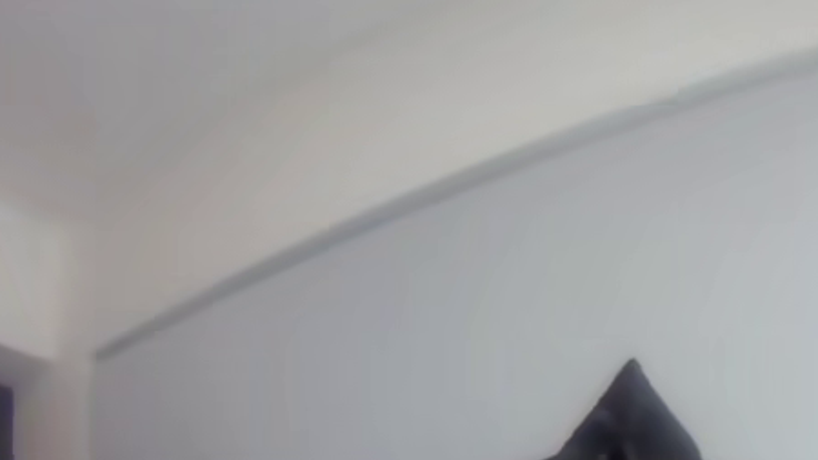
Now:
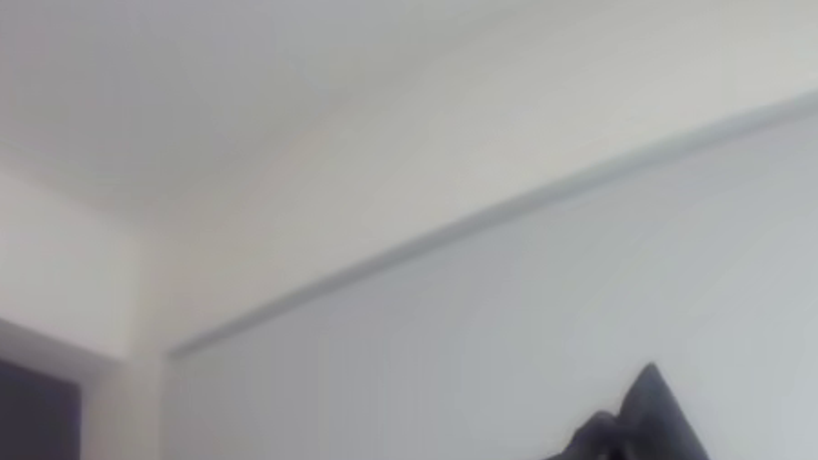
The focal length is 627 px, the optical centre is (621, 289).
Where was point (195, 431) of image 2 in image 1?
[123, 435]
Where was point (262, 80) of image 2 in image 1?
[193, 61]
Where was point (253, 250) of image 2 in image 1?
[181, 240]
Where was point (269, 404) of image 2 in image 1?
[196, 404]
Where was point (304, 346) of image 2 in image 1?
[231, 341]
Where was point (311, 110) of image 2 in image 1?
[243, 92]
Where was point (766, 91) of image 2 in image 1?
[719, 63]
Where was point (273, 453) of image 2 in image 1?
[201, 457]
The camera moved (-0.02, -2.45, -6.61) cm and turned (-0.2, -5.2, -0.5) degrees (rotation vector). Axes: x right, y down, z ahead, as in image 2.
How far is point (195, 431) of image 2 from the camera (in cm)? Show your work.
Same point in image 1: (123, 435)
Lens distortion: too large to triangulate
Depth ≈ 107.2 cm
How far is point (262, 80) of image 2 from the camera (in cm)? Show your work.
Same point in image 1: (193, 61)
Lens distortion: too large to triangulate
Depth ≈ 107.9 cm
